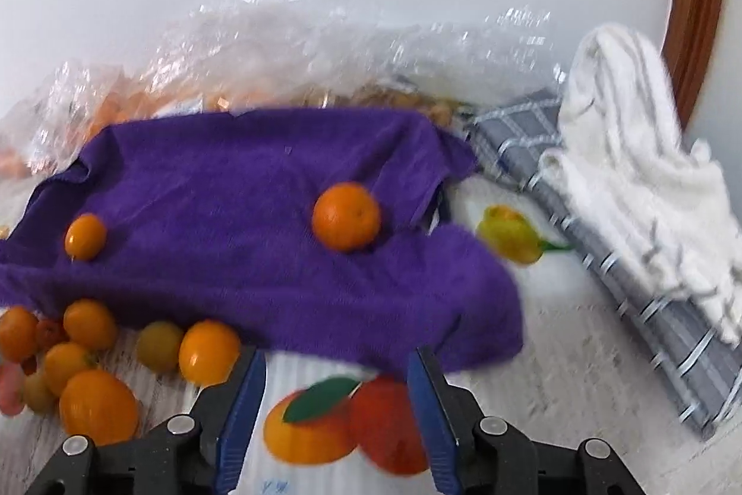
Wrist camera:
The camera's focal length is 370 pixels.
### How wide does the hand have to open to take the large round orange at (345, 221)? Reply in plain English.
roughly 4.1 centimeters

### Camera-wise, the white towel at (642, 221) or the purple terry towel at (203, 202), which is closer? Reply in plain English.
The white towel is closer to the camera.

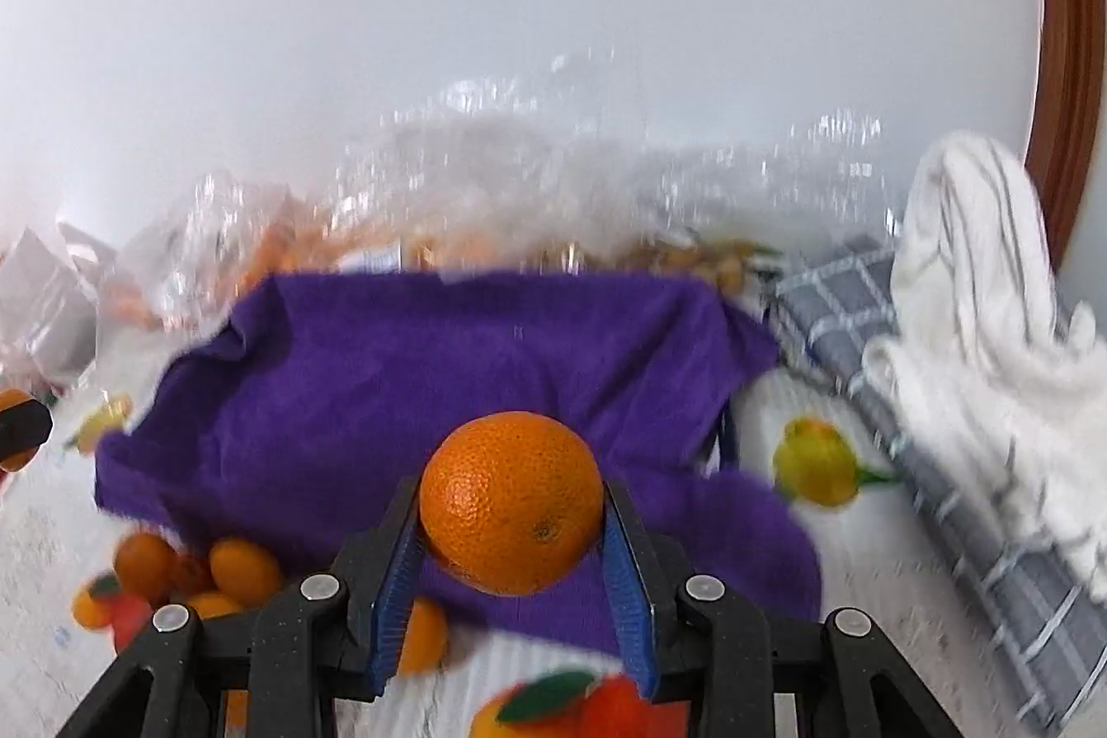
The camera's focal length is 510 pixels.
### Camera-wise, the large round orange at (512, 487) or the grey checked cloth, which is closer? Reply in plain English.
The large round orange is closer to the camera.

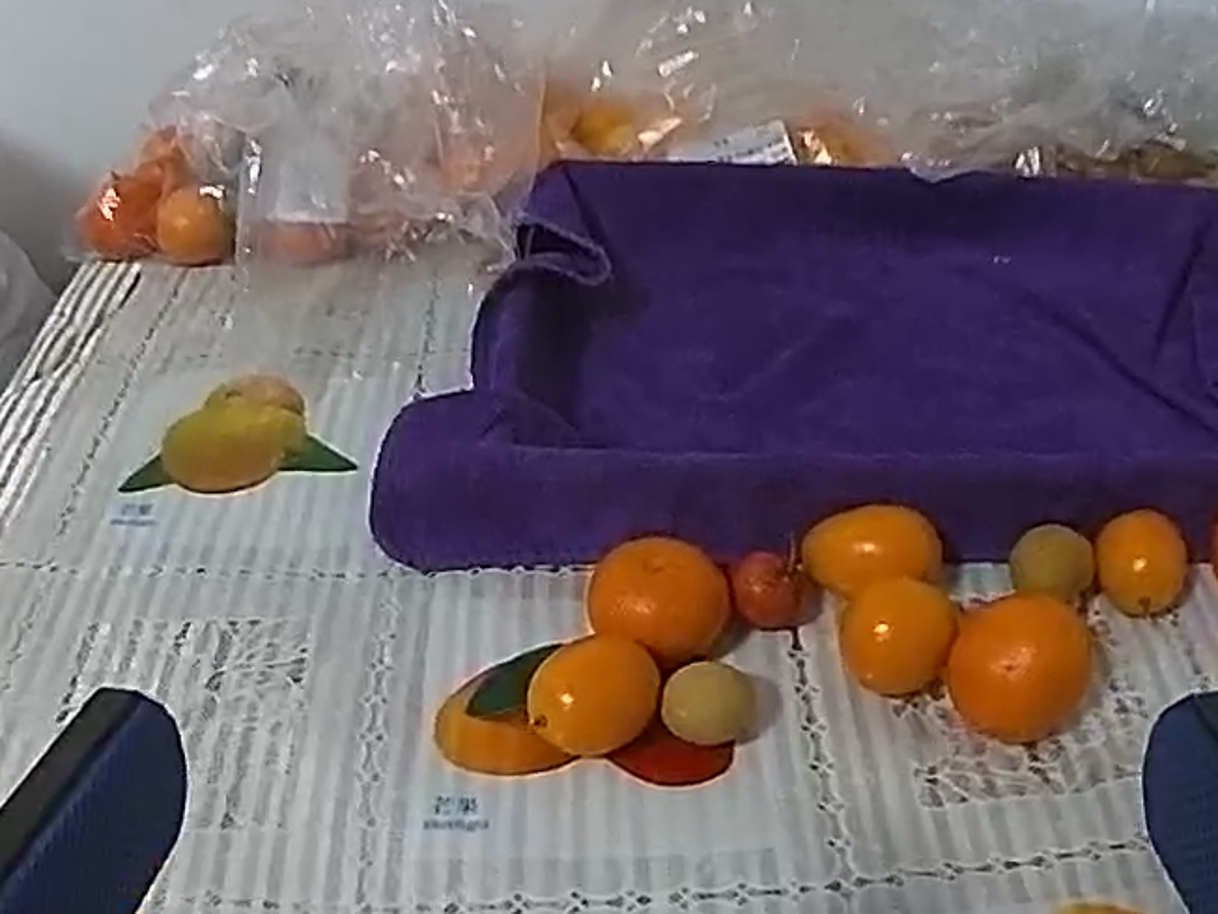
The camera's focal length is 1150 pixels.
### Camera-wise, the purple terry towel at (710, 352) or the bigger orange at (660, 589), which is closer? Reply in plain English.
The bigger orange is closer to the camera.

